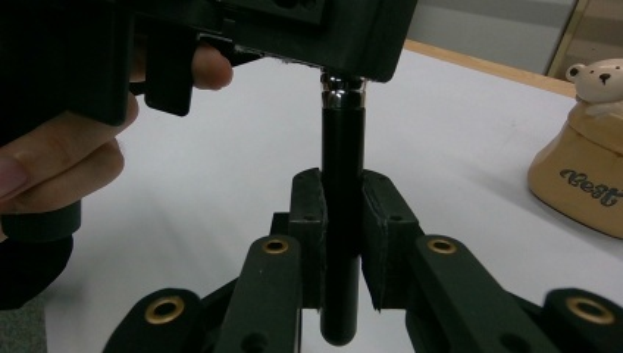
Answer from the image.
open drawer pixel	can't see any open drawer
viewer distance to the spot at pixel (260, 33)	6.6 cm
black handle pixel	(341, 221)
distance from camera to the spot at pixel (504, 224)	22.3 cm
